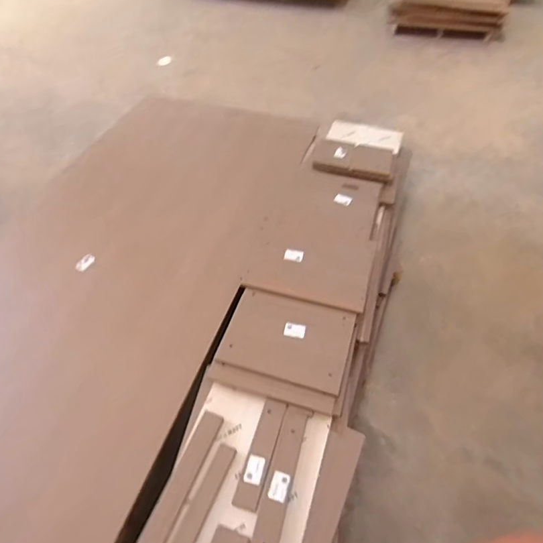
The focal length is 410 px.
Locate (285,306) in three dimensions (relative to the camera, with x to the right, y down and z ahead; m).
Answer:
(0.042, 0.104, 1.241)

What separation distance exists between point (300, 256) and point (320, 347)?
0.324m

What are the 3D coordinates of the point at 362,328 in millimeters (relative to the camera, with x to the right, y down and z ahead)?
(276, 174, 1237)

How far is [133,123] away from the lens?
73.17 inches

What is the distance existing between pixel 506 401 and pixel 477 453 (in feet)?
0.740

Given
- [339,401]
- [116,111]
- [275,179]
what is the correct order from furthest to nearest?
[116,111]
[275,179]
[339,401]

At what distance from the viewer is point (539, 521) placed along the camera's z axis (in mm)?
1211

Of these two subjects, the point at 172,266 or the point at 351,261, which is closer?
the point at 351,261

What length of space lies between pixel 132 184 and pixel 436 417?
4.927 feet

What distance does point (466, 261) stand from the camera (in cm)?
170.9

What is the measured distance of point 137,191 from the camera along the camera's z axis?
5.717 feet

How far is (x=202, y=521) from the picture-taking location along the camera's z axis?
0.949 metres

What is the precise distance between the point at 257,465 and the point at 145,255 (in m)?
1.023

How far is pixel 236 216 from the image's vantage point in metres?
1.756

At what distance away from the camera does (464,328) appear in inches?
62.29

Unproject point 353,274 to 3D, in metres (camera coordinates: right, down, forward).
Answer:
(0.265, 0.009, 1.312)

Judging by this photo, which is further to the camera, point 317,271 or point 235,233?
point 235,233

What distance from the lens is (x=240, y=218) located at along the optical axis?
5.747ft

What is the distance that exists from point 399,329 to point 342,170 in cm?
65.0

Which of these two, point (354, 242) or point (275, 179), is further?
point (275, 179)

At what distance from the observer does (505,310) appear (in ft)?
5.308

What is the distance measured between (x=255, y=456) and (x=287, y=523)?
6.46 inches

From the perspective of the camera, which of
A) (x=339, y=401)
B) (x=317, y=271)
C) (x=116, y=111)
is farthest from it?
(x=116, y=111)
